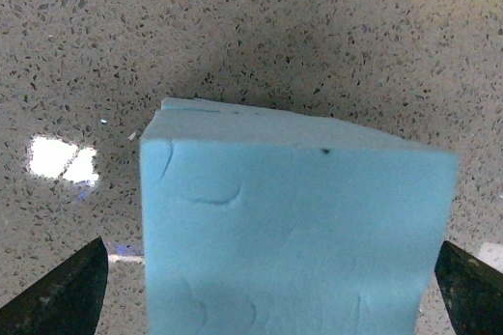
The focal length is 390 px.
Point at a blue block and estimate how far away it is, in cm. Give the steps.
Position in the image: (295, 227)
Endpoints: (146, 254), (436, 254)
Apparent span = 436 − 146 = 290 px
Actual span ≈ 6.0 cm
Distance = focal length × actual span ÷ apparent span = 390 × 6.0 ÷ 290 = 8.1 cm
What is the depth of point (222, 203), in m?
0.071
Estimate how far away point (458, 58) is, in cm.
19.0
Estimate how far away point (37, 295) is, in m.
0.076
